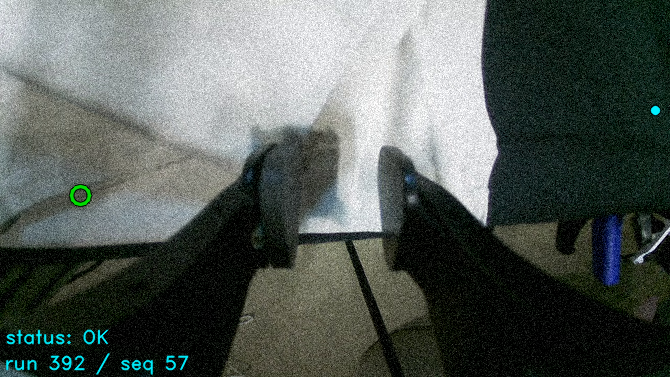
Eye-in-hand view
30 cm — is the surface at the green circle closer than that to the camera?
yes

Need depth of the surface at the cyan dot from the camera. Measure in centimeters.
17.2 cm

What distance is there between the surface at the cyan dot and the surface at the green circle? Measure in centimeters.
31.4 cm

